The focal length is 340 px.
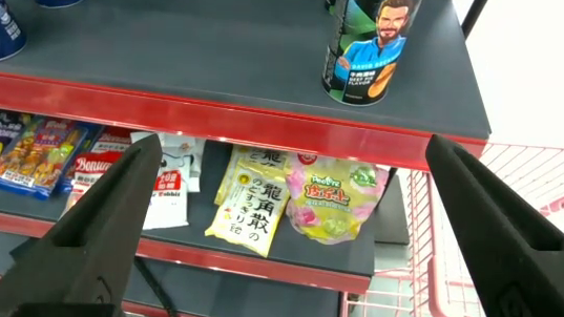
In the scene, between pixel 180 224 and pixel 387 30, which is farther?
pixel 180 224

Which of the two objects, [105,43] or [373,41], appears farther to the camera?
[105,43]

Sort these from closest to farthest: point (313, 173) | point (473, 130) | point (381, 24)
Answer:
point (381, 24), point (473, 130), point (313, 173)

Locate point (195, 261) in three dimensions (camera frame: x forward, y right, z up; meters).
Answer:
(0.693, -0.177, -0.212)

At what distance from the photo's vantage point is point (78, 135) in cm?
78.1

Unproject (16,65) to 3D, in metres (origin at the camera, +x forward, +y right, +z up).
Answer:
(0.344, -0.278, 0.097)

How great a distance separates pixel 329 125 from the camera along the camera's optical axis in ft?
1.08

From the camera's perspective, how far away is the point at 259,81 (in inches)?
13.67

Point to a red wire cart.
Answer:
(442, 274)

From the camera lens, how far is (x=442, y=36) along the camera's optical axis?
1.362 feet

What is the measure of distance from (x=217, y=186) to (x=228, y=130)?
431 millimetres

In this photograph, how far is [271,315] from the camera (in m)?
0.99

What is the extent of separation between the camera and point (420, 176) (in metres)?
0.64

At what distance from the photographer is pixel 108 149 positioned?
2.531ft

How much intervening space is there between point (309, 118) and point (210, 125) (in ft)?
0.32

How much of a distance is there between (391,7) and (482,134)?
15.2 centimetres

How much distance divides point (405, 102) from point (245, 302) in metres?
0.85

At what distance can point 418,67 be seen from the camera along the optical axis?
1.224ft
